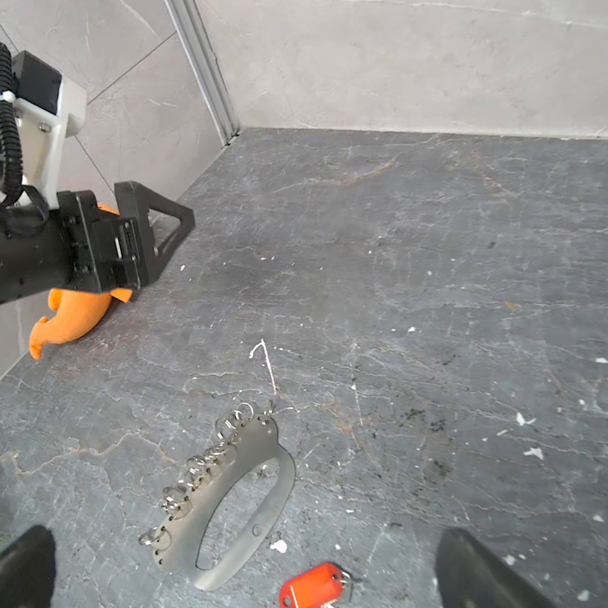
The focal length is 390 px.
How far forward until the jaws are level with the red-tagged key (cm)? Just the number.
10.6
Would you say the red-tagged key is left or right of the gripper?
right
Based on the wrist camera, what up or down move of the end effector aligns it with the red-tagged key (cm)? Just the number. Count up as positive.
-19.9
